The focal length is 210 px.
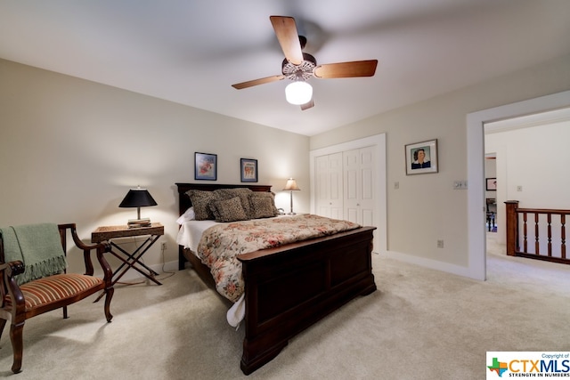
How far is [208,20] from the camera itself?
5.53 feet

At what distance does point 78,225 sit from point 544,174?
7.32 m

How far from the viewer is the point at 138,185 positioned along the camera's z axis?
291 cm

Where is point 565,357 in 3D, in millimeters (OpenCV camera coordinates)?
(1850, 1102, 1406)

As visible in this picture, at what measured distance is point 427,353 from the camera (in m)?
1.47

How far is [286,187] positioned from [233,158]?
114cm

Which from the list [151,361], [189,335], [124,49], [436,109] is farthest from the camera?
[436,109]

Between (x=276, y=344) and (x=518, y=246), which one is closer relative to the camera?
(x=276, y=344)

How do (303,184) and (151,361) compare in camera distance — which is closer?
(151,361)

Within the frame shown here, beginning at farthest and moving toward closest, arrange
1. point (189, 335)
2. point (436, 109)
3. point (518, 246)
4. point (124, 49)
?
1. point (518, 246)
2. point (436, 109)
3. point (124, 49)
4. point (189, 335)

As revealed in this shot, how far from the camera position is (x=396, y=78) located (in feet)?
8.36

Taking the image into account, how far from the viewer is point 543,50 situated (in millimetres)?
2076

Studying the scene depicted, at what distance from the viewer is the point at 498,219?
4.38m

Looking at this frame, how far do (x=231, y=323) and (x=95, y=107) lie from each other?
9.83ft

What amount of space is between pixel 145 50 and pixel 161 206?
6.38 feet

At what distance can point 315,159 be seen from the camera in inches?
193

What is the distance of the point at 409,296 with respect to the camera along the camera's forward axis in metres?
2.24

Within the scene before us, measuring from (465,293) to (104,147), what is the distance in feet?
14.9

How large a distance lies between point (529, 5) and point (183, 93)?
345 centimetres

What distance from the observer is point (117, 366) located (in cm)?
139

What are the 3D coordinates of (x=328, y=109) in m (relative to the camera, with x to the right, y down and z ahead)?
(0.70, -1.31, 3.44)

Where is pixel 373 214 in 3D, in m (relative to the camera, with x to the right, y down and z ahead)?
(1.59, 0.43, 3.83)
